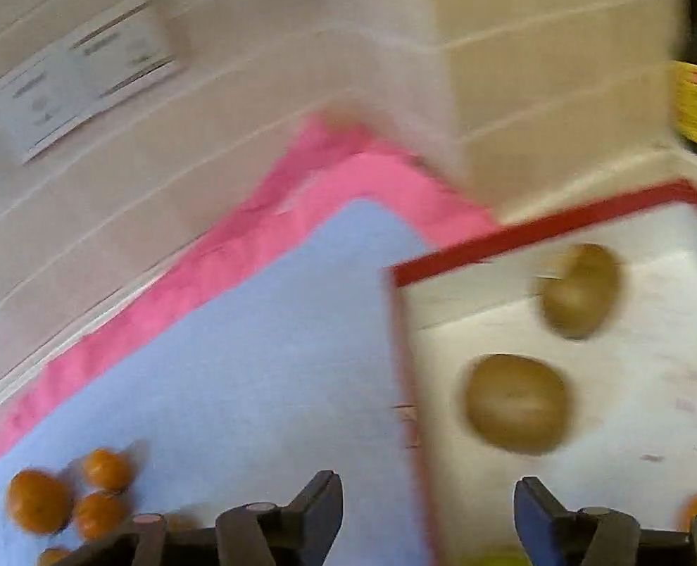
Operator: Straight-line distance, the spot at [472, 158] to the spot at [690, 16] in cm?
Robot: 27.0 centimeters
Operator: For this image, determine the depth of the spot at [665, 86]. I need it in cm.
Robot: 42.1 centimeters
Operator: Tell me if the spot at [690, 16] is beyond 87 centimeters from the camera. Write 1 for yes and 0 for no.
Robot: 0
Operator: From the spot at [562, 239], how far is the spot at [345, 402] in cm?
Robot: 19.3 centimeters
